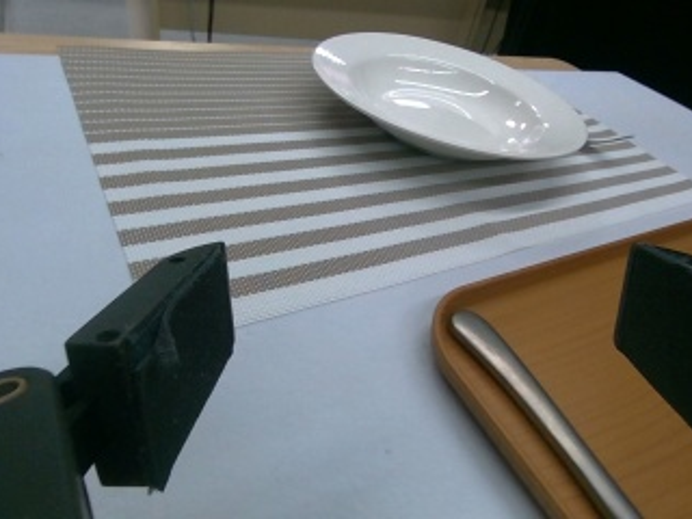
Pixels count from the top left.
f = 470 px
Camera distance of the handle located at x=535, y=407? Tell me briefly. I'd say 0.174 m.
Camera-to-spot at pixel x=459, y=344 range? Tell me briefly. It's about 0.198 m away.
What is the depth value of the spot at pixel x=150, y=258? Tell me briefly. It's 0.209 m away.
